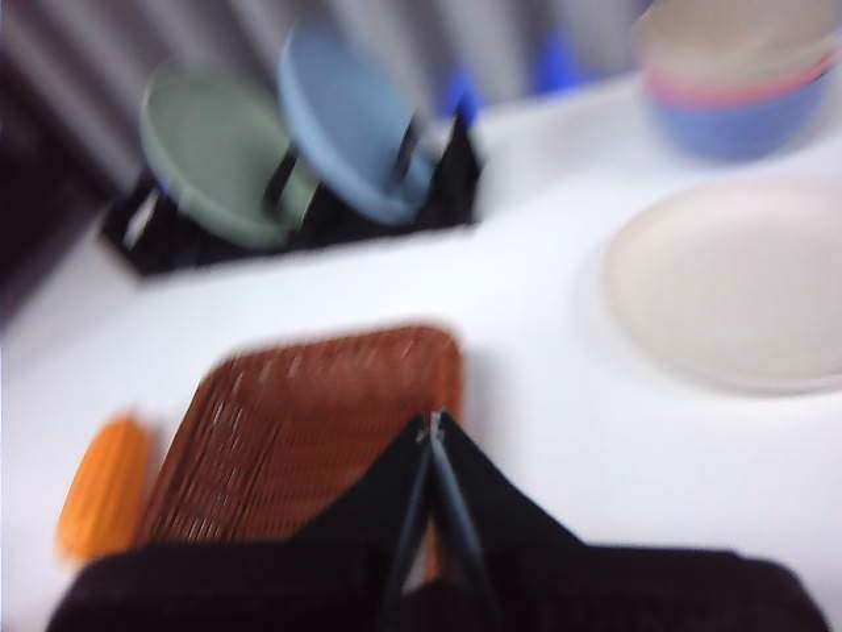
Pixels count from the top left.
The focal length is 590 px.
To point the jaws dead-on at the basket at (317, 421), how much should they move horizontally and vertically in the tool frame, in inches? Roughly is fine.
Move the gripper 3 in left and 6 in down.
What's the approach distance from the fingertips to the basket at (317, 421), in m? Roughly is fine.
Approx. 0.28 m.
